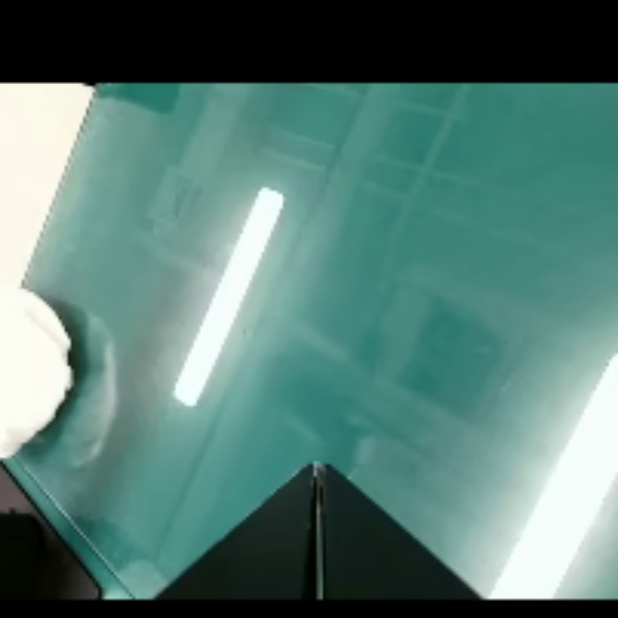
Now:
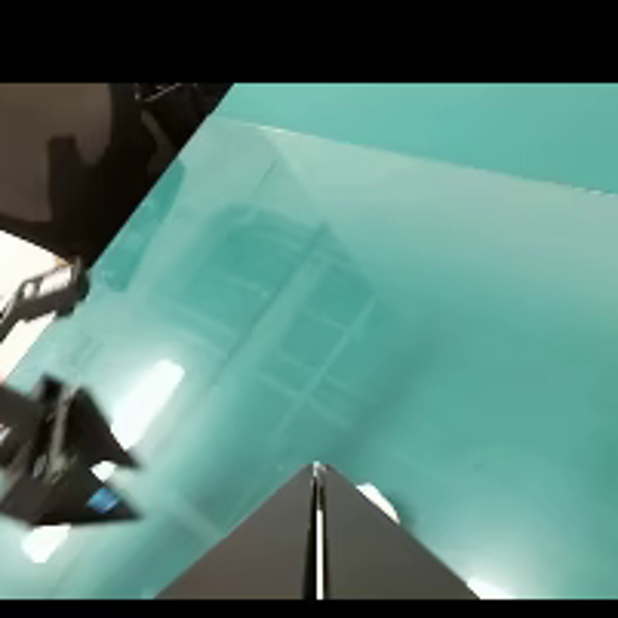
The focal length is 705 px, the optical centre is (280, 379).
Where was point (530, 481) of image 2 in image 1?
[612, 208]
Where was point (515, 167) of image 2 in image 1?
out of view
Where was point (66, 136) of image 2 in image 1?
out of view
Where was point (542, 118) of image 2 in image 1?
out of view
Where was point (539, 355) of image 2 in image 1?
out of view
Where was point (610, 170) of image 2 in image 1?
out of view
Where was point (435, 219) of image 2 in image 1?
out of view
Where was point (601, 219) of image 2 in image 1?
out of view
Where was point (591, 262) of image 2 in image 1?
out of view
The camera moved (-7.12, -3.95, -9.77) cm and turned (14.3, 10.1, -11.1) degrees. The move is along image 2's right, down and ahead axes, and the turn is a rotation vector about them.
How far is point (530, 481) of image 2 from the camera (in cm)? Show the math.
Match in image 1: (612, 208)
Lens distortion: small
Corrected for the turn = (612, 208) rotated by (-14.3, -10.1, 11.1) degrees = (474, 441)
Disparity in x = 474 - 530 = -56 px
Pixels from centre = 474 - 280 = 194 px
Depth = (focal length × move right - pixels from centre × move ahead) / disparity = (705 × (-7.12) - 194 × (-9.77)) / (-56) = (-5019.6 - (-1895.38)) / (-56) = -3124.22 / (-56) = 55.8 cm
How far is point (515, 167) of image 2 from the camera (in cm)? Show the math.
Match in image 1: out of view, so can't triangulate
Depth by eye ≈ 70.8 cm
